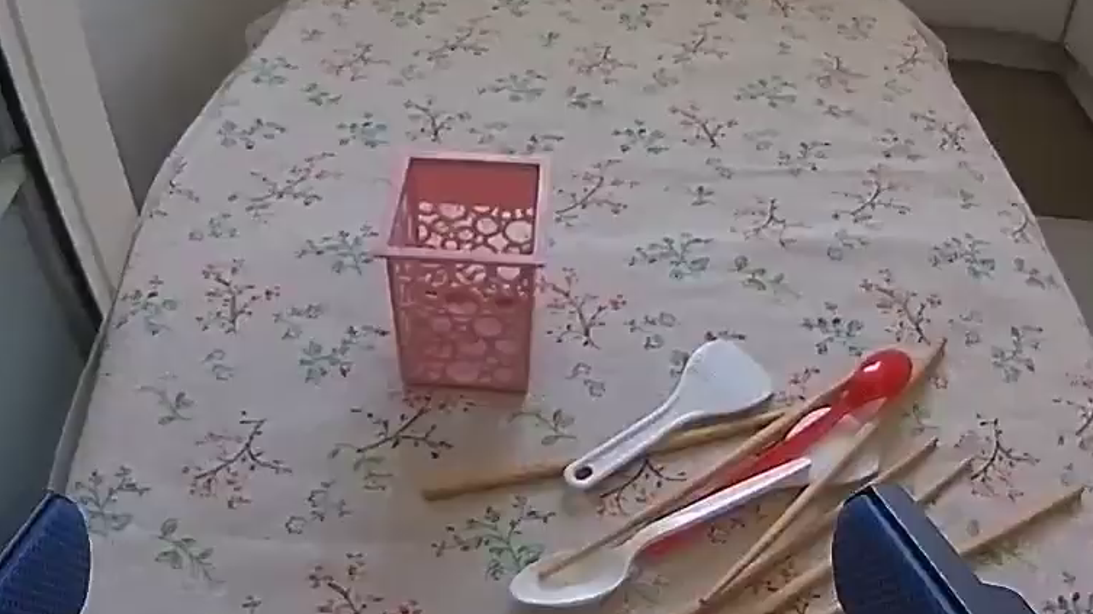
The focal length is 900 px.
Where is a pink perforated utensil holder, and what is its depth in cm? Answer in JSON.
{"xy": [472, 215], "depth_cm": 48.0}
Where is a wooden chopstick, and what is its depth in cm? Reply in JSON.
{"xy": [754, 418], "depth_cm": 45.0}
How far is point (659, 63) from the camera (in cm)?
71.8
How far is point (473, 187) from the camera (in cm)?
46.9
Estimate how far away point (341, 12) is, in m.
0.791
